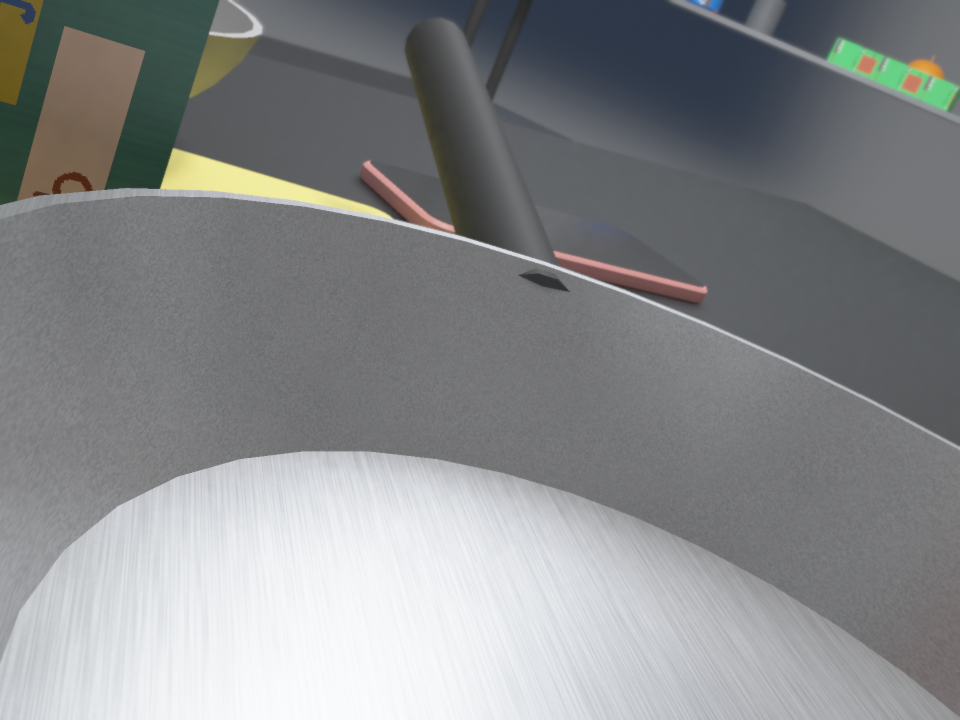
**Question:** Of the spot at x=440, y=527 and the spot at x=503, y=435, which has the smaller depth?
(A) the spot at x=503, y=435
(B) the spot at x=440, y=527
**Answer:** (B) the spot at x=440, y=527

**Question:** Of the spot at x=441, y=454 and the spot at x=181, y=426, which has the smaller depth?
(A) the spot at x=441, y=454
(B) the spot at x=181, y=426
**Answer:** (B) the spot at x=181, y=426

**Question:** Of the spot at x=787, y=507 and the spot at x=761, y=264, which has the smaller depth?
(A) the spot at x=787, y=507
(B) the spot at x=761, y=264
**Answer:** (A) the spot at x=787, y=507

**Question:** 46 cm — is the spot at x=852, y=689 closer than that to the camera?
(A) No
(B) Yes
**Answer:** (B) Yes

**Question:** Q: distance between the spot at x=503, y=435 and the spot at x=441, y=454?
**Answer:** 1.5 cm.

